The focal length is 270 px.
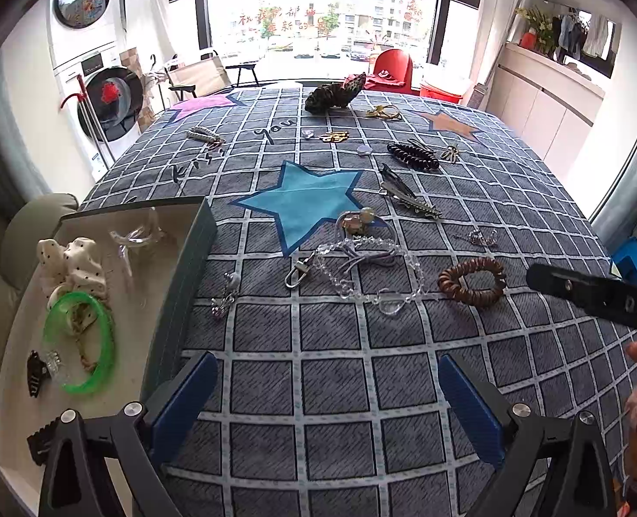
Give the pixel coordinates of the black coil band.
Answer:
[413,155]

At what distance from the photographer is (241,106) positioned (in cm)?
43.1

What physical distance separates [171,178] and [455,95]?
1957 mm

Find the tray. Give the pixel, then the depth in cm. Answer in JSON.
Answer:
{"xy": [186, 274], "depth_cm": 16.4}

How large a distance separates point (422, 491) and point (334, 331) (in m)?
0.116

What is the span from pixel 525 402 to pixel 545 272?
93mm

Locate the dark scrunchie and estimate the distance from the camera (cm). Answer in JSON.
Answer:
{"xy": [333, 95], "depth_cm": 36.8}

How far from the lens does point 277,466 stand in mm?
113

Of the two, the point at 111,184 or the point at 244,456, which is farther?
the point at 111,184

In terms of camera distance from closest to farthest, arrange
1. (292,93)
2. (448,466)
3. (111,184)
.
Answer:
(448,466), (111,184), (292,93)

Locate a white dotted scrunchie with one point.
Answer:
[71,261]

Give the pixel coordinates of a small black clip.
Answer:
[36, 372]

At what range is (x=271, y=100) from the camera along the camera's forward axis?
1.454 feet

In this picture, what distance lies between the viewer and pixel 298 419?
131 mm

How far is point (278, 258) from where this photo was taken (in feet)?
0.660

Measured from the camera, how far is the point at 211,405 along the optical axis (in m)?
0.133

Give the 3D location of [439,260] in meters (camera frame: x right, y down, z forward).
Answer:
(0.098, 0.000, 0.203)

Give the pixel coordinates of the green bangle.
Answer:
[82, 339]

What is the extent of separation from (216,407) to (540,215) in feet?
1.295

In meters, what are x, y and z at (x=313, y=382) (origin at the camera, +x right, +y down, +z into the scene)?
(-0.003, 0.072, 0.145)

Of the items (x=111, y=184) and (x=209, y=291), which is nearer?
(x=209, y=291)

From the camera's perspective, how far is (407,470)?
0.358ft

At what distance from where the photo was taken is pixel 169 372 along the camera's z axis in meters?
0.132
